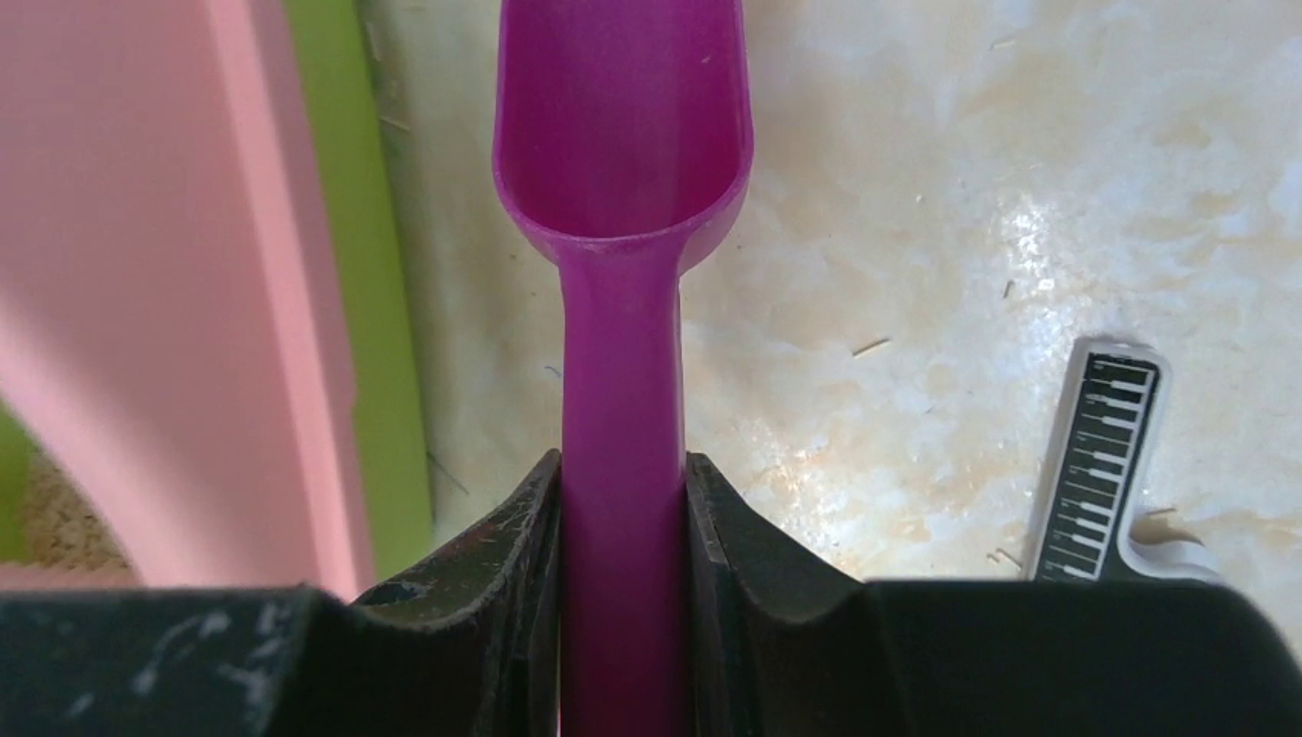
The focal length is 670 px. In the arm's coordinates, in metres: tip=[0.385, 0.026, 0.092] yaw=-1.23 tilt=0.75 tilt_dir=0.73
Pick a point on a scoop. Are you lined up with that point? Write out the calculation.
Scoop: at (625, 142)
Going straight down, the gripper lands at: (715, 395)
Error right in the image ≈ -0.008 m
Error up in the image ≈ 0.072 m
Image right, in the arm's axes = (cos(yaw), sin(yaw)) = (cos(-1.23), sin(-1.23)) = (0.334, -0.942)
Image up, in the arm's axes = (-sin(yaw), cos(yaw)) = (0.942, 0.334)
Move = error right · image right + error up · image up = -0.008 · (0.334, -0.942) + 0.072 · (0.942, 0.334) = (0.065, 0.032) m
Target = tip + move = (0.385, 0.026) + (0.065, 0.032) = (0.450, 0.058) m
Length of the move = √(0.065² + 0.032²) = 0.072 m
Lined up (within 0.02 m)? 0.072 ≥ 0.02, so no
